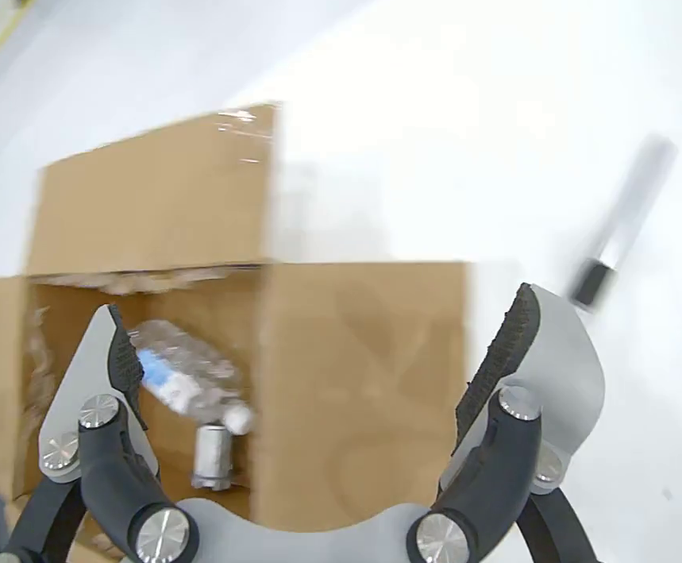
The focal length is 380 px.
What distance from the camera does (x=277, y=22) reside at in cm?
124.6

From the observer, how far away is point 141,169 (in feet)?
0.983

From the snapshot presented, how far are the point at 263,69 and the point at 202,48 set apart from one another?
338mm

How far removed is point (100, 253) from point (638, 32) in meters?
1.134

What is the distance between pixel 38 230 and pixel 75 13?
224.0cm

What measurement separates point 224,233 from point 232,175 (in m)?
0.042

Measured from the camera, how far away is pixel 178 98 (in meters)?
1.416

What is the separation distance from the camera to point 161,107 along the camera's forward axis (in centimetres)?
145.1

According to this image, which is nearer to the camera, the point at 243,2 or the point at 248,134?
the point at 248,134

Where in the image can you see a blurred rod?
[626, 221]

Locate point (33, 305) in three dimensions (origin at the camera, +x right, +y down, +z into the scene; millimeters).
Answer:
(-320, 26, 367)

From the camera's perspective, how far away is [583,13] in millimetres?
843

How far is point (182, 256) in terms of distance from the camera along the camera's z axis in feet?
0.894

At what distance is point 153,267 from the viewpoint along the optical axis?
285 mm

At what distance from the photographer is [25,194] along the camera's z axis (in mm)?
1857

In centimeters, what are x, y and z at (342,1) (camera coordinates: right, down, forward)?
(-0.2, -87.3, 115.1)

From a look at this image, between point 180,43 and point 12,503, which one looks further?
point 180,43

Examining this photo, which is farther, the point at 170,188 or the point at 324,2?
the point at 324,2
